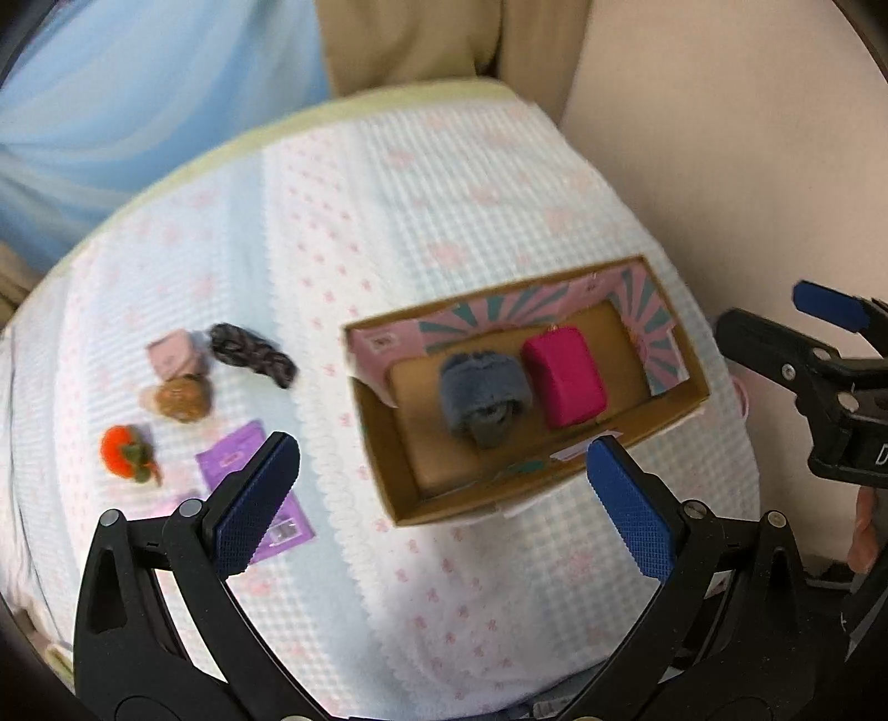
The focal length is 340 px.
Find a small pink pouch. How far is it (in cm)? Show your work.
Position in the image: (559, 364)
Edges: (546, 331), (582, 422)
Apparent size = √((582 - 546)² + (422 - 331)²) = 98 px
True size ≈ 10.0 cm
Distance = focal length × true size / apparent size = 340 × 10.0 / 98 = 34.7 cm
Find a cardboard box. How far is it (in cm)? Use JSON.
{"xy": [430, 474], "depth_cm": 33.0}
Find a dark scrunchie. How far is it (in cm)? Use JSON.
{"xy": [236, 346], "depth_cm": 36.1}
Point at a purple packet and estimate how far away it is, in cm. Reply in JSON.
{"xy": [291, 529], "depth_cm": 30.6}
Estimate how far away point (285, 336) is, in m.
0.39
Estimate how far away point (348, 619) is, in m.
0.27
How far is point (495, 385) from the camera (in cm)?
29.7
